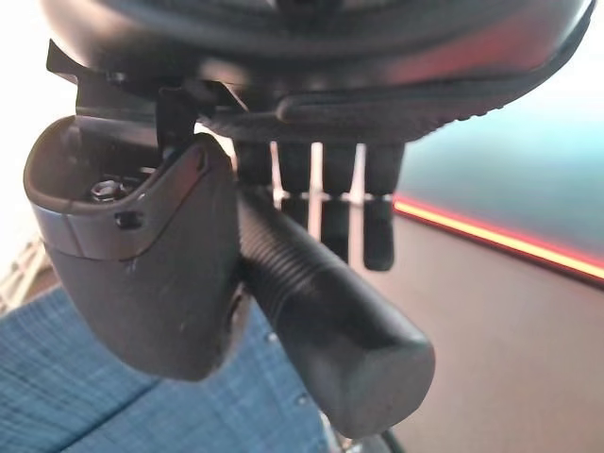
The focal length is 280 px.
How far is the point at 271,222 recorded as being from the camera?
0.100 meters

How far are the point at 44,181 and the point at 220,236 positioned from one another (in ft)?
0.126

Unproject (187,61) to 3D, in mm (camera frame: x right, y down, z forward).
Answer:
(-22, -33, 54)

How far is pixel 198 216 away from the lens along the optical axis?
0.070 meters

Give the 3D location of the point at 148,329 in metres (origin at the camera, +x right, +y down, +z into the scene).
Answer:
(-0.039, 0.023, 0.072)

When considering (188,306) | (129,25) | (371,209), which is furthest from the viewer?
(371,209)

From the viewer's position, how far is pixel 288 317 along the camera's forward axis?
0.248 ft

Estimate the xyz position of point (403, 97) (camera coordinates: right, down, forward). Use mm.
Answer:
(22, -30, 62)

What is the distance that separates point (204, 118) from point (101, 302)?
5.1 centimetres

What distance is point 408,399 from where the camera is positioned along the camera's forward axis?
67 mm

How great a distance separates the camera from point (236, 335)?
0.289 feet

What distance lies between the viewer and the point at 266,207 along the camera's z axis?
10.8 cm

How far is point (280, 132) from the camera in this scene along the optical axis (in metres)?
0.081

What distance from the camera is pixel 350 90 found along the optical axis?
0.204 ft

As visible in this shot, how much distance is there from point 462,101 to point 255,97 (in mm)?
46

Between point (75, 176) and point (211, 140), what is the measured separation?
0.031m

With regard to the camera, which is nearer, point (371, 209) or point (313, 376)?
point (313, 376)

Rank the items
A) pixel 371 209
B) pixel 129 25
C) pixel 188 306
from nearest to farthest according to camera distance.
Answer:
pixel 129 25 < pixel 188 306 < pixel 371 209

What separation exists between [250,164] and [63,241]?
7.3 centimetres

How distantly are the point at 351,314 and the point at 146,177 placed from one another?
56 millimetres

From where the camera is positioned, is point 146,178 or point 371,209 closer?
point 146,178

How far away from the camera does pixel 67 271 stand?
0.063 meters

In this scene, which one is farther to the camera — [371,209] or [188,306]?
[371,209]
